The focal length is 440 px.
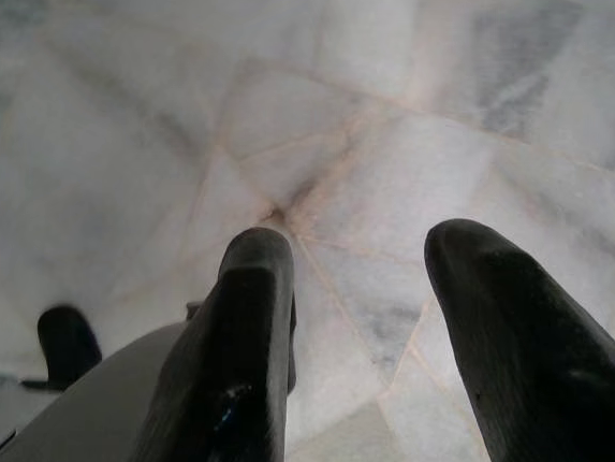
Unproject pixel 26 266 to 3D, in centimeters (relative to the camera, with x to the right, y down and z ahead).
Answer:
(-41.0, 5.2, 62.7)

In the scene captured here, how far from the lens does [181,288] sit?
0.637m

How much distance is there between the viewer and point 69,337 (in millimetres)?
613

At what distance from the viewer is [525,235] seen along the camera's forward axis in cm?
67.1

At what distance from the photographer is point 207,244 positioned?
2.106 feet

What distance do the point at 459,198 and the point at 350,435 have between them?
395mm

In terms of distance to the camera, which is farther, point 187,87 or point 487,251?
point 187,87

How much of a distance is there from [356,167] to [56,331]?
499 mm

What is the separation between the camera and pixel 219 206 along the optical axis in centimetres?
64.6

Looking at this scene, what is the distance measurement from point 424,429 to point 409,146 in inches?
16.87

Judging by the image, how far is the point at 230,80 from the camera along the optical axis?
0.657m

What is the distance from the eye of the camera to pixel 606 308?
0.676 m

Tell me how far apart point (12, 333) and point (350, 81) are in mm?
624

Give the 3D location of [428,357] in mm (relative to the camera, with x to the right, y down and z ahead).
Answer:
(183, 190, 652)

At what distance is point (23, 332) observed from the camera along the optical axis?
624 millimetres

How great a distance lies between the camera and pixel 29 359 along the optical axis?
2.042ft

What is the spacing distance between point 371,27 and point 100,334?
24.43 inches

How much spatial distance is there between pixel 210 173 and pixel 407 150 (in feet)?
0.989

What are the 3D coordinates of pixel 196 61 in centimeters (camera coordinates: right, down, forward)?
(-16.9, -25.9, 65.7)

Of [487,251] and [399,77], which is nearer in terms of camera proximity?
[487,251]
